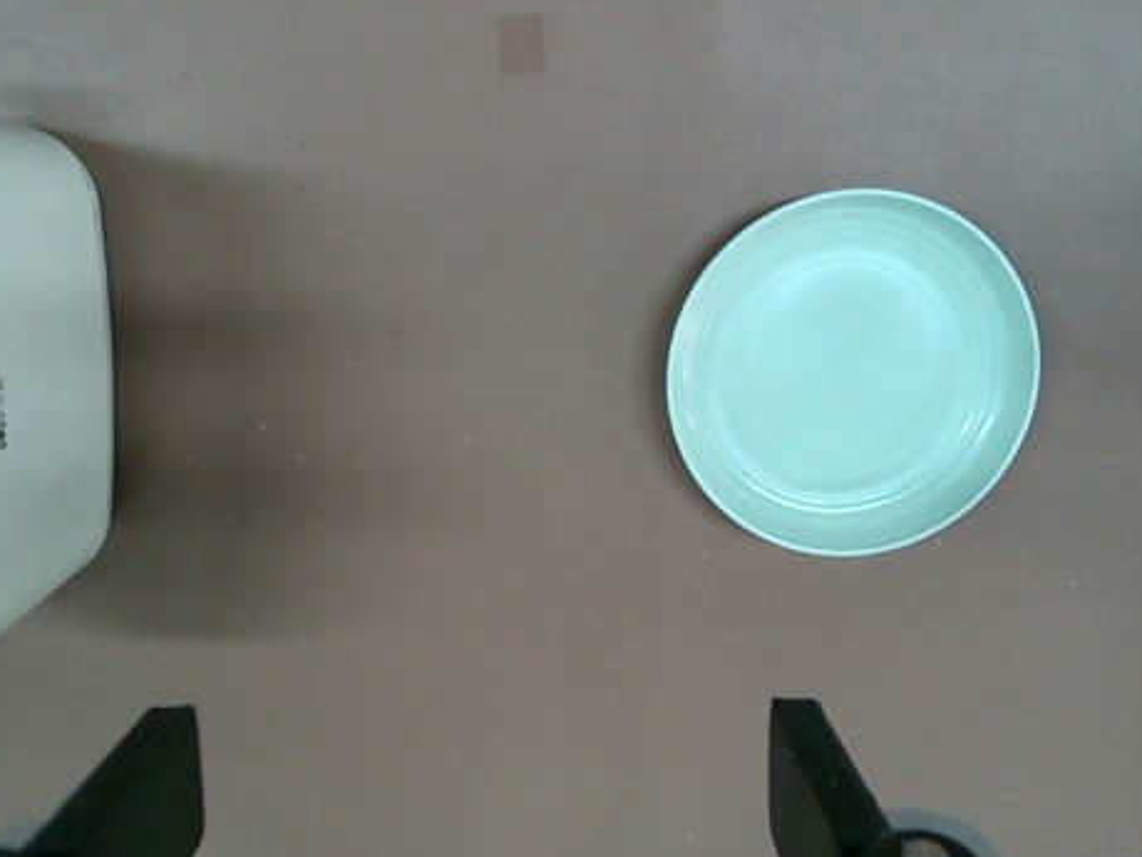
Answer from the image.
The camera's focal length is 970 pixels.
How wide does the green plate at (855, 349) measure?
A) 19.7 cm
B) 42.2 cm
A) 19.7 cm
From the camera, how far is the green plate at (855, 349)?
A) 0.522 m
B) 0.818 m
A) 0.522 m
